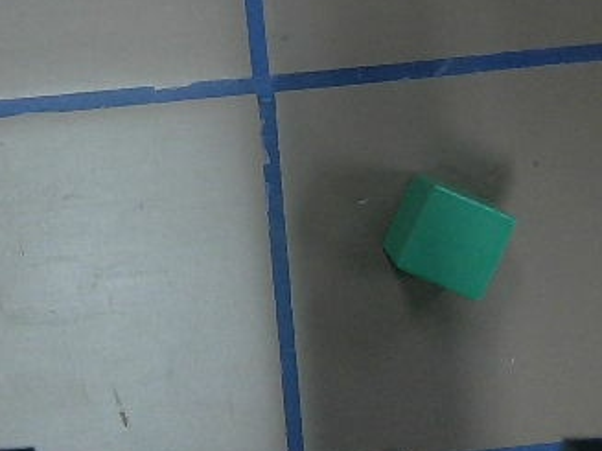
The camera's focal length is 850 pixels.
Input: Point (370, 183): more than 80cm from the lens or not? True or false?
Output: False.
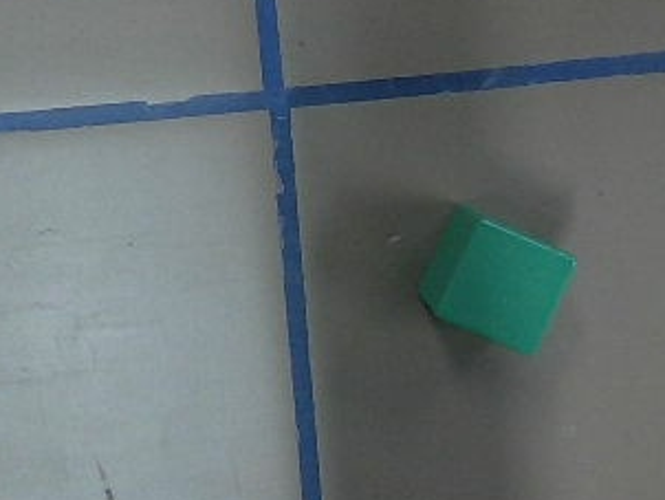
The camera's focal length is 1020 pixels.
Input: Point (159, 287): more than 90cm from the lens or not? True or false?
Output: False.
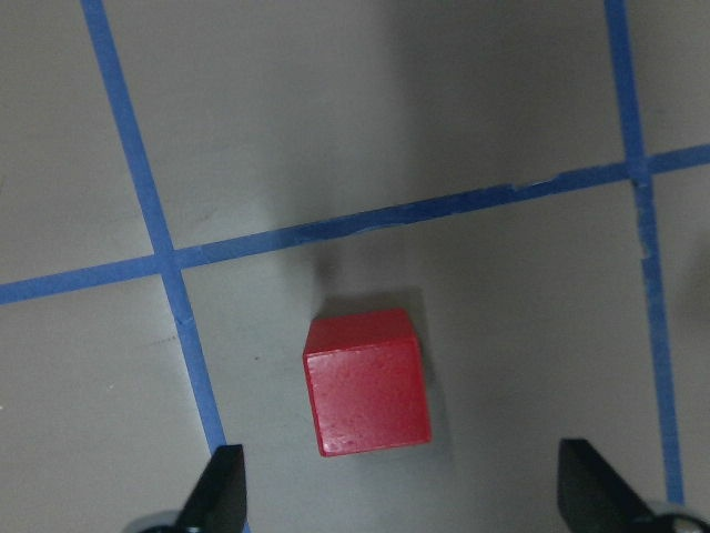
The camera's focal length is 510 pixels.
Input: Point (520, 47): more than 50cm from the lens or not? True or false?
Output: False.
